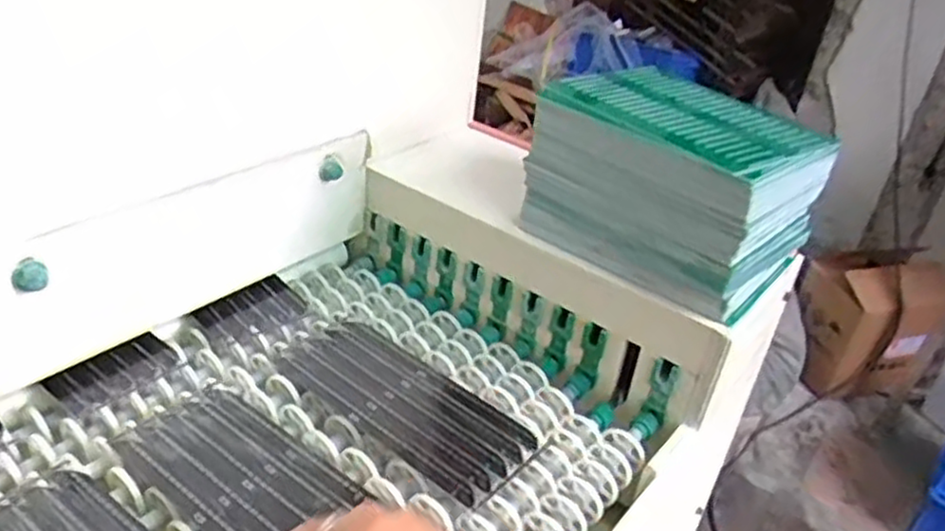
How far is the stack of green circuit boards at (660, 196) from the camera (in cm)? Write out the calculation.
Edge pixels: (533, 129), (809, 236)
True size ≈ 26.3 cm
Size in the image = sqrt((809 - 533)^2 + (236 - 129)^2) = 296 px
Focal length ≈ 750 px
Depth = focal length * true size / size in the image = 750 * 26.3 / 296 = 66.6 cm
